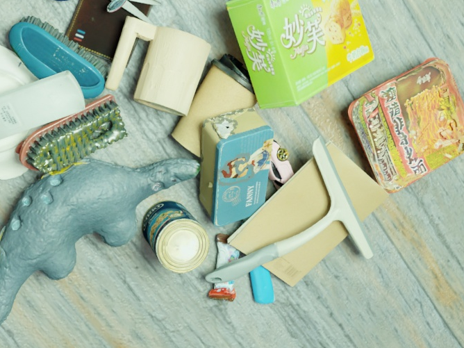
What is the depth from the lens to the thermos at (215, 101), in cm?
91.0
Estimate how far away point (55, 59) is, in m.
0.814
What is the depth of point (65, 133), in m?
0.820
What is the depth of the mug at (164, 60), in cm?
87.2
